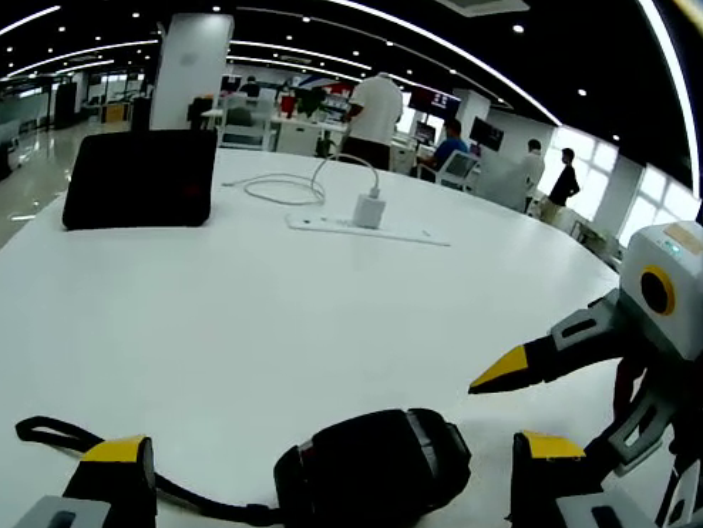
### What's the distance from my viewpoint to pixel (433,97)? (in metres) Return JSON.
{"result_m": 3.74}

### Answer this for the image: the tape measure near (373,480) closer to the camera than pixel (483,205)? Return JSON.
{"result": true}

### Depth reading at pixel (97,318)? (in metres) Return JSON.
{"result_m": 0.19}

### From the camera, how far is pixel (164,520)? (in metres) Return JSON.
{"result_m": 0.09}

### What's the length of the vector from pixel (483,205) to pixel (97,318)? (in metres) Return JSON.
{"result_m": 1.21}

